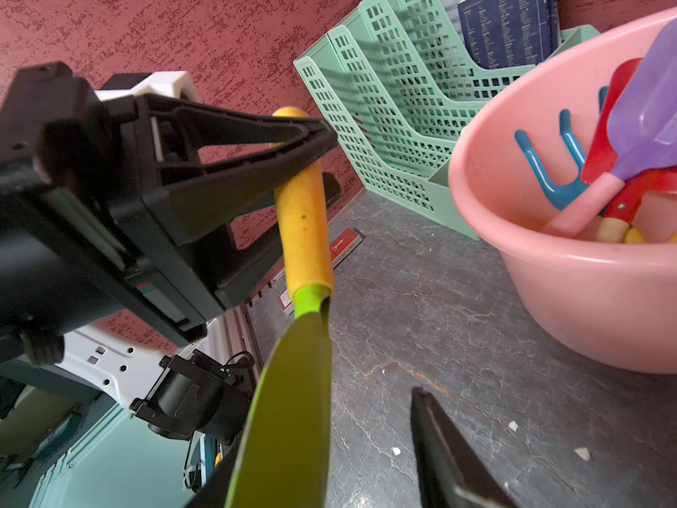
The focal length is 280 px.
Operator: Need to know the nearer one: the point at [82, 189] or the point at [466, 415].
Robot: The point at [82, 189].
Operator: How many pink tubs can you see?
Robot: One
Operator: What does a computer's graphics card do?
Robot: It processes and produces the images shown on the screen.
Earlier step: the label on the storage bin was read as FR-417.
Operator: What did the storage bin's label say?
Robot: FR-417
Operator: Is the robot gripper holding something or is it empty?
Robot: It is holding a tool by its yellow handle.
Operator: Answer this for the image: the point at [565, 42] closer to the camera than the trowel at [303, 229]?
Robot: No.
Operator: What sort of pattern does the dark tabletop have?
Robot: Marble-like veins
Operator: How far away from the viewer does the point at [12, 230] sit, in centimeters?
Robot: 8.7 centimetres.
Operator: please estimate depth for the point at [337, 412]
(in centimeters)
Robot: 36.0 centimetres.
